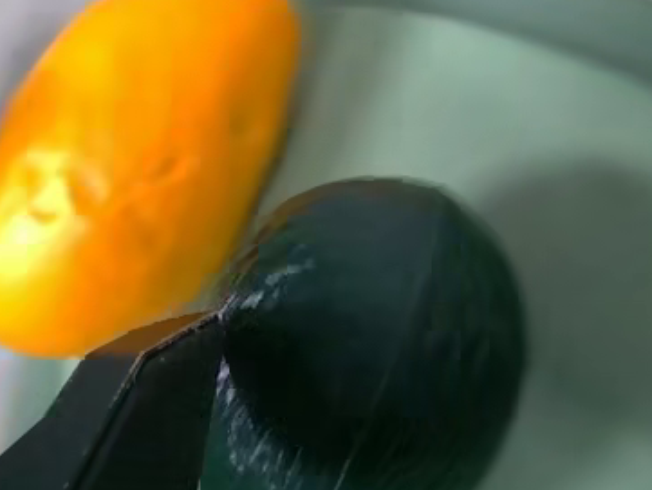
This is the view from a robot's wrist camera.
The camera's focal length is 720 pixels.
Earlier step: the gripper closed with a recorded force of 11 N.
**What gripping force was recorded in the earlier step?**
The recorded gripping force was 11 N.

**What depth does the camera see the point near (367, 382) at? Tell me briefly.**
About 9.3 cm from the camera.

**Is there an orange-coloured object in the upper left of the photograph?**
Yes, there is.

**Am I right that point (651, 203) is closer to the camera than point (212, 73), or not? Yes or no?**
yes

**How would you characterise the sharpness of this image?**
Soft and somewhat blurry.

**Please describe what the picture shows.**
The picture shows a close view of a glossy orange, rounded object and a dark, rounded object against a pale greenish-grey surface, with a black angular part at the lower left.

